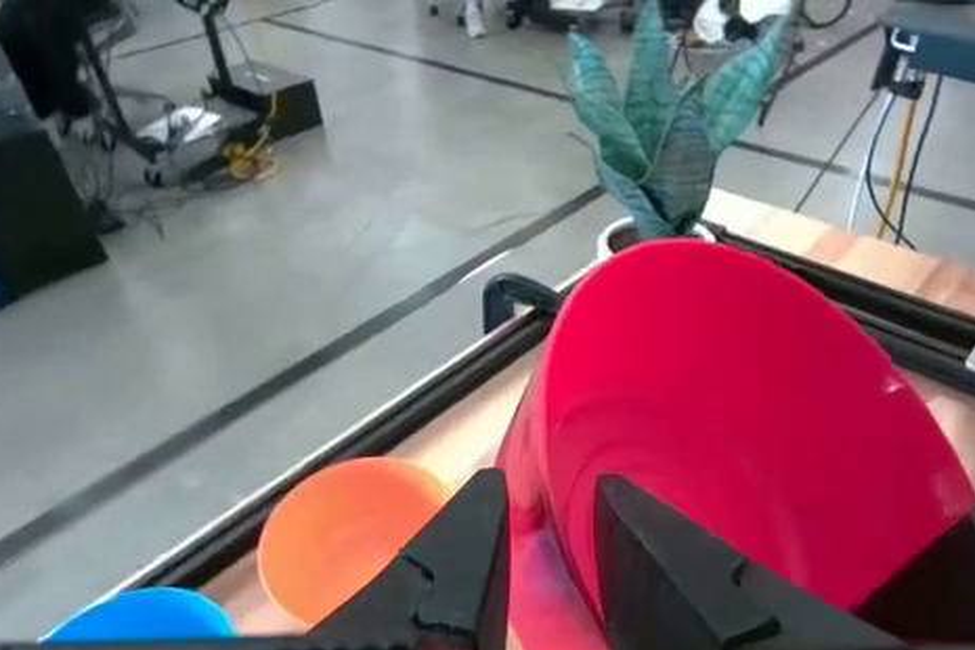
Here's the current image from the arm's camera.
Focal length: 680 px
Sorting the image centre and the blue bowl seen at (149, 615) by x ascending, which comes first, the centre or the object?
the object
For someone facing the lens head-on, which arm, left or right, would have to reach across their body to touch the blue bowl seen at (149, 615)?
left
